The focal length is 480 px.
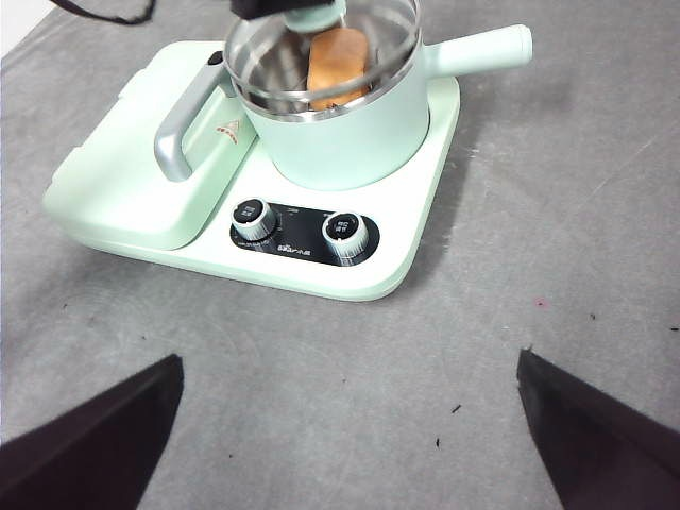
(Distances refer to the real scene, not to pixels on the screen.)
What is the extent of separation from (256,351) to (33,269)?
0.297 metres

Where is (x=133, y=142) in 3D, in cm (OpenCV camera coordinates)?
(-20.7, -10.7, 46.4)

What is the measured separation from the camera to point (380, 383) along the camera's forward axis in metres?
0.368

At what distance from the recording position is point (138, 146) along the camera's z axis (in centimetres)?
45.9

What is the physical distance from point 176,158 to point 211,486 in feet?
0.845

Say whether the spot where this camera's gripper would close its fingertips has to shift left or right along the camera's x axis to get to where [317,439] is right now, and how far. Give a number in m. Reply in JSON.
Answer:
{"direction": "left", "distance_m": 0.024}

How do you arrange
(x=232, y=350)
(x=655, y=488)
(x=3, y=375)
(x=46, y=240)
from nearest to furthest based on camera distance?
(x=655, y=488) < (x=232, y=350) < (x=3, y=375) < (x=46, y=240)

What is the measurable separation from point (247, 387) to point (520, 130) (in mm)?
355

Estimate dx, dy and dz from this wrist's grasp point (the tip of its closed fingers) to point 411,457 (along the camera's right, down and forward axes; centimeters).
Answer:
(4.3, 11.2, 21.1)

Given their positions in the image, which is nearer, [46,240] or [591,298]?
[591,298]

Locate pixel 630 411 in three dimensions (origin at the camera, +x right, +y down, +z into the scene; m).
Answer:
(0.053, 0.030, 0.090)

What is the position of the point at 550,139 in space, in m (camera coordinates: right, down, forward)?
(0.195, -0.110, 0.463)

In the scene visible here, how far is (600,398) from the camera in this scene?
3.76 inches

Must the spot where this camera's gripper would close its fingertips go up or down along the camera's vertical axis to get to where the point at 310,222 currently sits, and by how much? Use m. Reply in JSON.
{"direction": "up", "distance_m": 0.055}

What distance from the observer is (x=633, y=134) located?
17.51 inches

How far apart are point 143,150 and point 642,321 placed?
1.455ft

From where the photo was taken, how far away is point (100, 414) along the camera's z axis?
0.296ft

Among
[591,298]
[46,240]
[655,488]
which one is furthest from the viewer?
[46,240]

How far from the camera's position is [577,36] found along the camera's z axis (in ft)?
1.763

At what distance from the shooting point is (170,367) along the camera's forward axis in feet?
0.377

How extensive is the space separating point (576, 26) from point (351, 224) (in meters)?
0.393

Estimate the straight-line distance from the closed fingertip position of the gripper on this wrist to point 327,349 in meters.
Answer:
0.275

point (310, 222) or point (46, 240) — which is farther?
point (46, 240)

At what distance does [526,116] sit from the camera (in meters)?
0.488

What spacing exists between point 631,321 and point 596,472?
1.013 feet

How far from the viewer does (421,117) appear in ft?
1.319

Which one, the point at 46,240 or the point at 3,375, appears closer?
the point at 3,375
